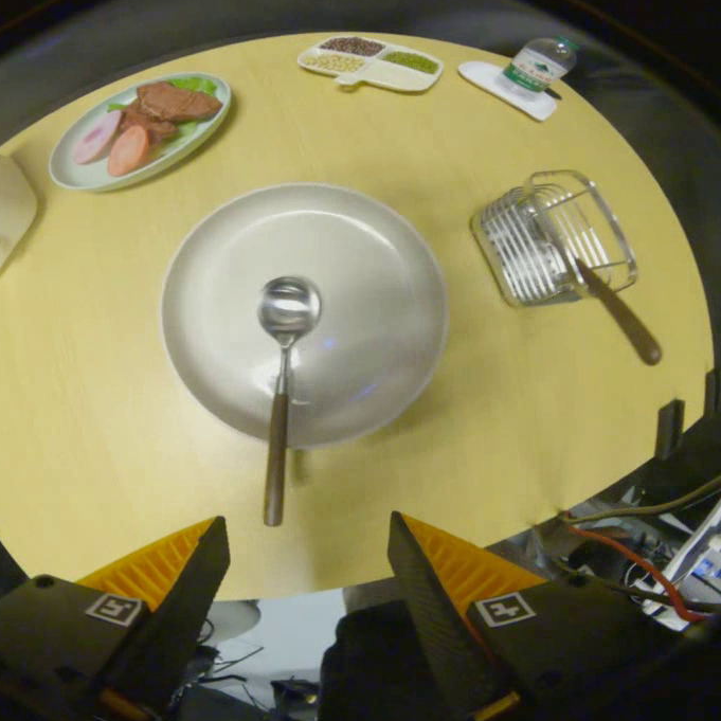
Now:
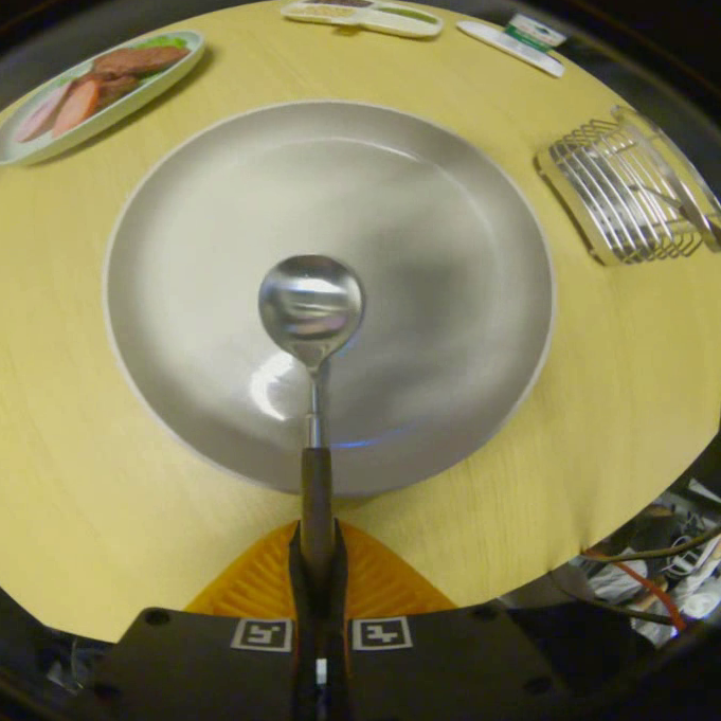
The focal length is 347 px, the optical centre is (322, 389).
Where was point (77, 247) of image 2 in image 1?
[132, 269]
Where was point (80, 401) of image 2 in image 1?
[125, 375]
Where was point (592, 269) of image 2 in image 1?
[501, 308]
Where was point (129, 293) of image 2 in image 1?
[172, 310]
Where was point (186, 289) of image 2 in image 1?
[208, 311]
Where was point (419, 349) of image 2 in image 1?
[349, 361]
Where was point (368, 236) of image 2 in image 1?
[326, 286]
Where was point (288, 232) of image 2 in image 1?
[275, 280]
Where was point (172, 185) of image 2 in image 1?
[204, 241]
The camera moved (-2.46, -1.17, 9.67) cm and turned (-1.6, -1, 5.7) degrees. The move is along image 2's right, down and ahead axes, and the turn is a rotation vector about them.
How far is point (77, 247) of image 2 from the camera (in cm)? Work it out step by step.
In image 1: (132, 269)
Lens distortion: too large to triangulate
Estimated depth ≈ 14.7 cm
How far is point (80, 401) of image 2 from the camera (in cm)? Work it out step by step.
In image 1: (125, 375)
Lens distortion: too large to triangulate
Estimated depth ≈ 16.1 cm
